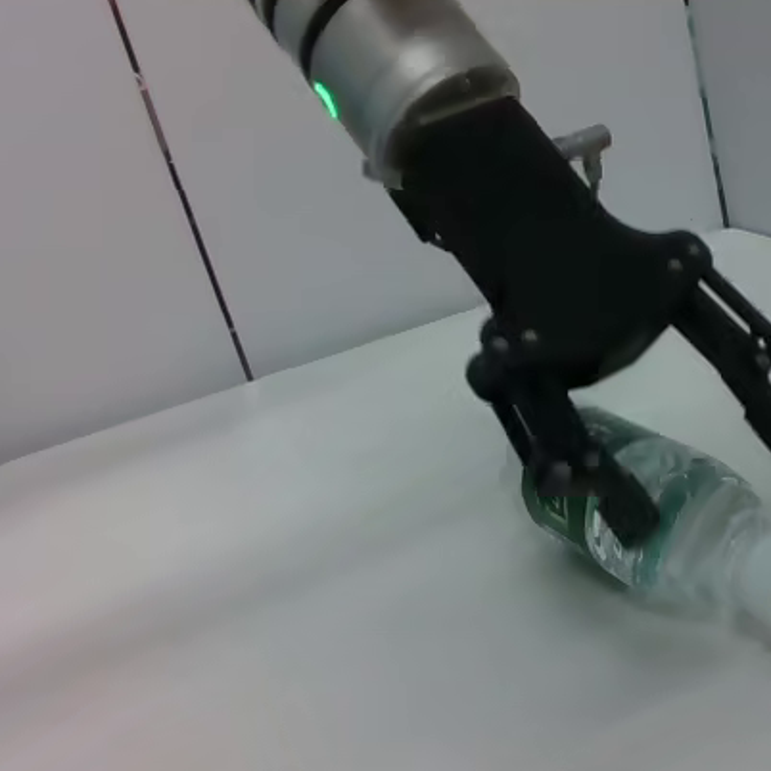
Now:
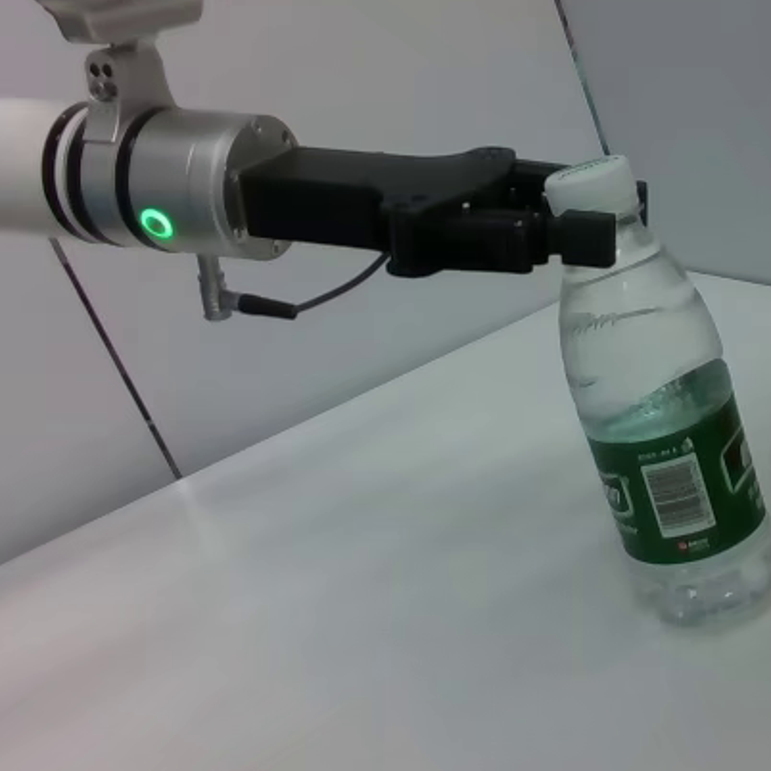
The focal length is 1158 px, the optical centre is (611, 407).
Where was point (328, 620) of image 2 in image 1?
[396, 524]
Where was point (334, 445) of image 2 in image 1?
[407, 365]
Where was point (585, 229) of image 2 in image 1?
moved
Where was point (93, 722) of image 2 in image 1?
[160, 592]
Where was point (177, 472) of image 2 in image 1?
[249, 374]
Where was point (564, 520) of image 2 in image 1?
hidden
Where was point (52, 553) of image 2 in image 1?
[124, 435]
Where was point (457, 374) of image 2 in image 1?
hidden
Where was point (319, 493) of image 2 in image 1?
[390, 408]
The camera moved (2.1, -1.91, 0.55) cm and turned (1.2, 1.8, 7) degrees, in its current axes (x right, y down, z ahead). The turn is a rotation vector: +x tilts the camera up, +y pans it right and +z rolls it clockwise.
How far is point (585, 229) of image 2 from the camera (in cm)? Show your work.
In image 1: it moved, so can't triangulate
Depth ~ 39.4 cm
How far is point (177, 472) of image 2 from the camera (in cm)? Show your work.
In image 1: (249, 374)
Lens distortion: small
With the camera's turn undone = (249, 374) rotated by (-1.2, -1.8, -7) degrees = (209, 445)
Disparity in x = 209 - 177 = 32 px
Pixels from centre = 209 - 611 = -402 px
Depth = (focal length * move right - pixels from centre * move ahead) / disparity = (1158 * 2.1 - (-402) * 0.55) / 32 = (2431.8 - (-221.1)) / 32 = 2652.9 / 32 = 82.9 cm
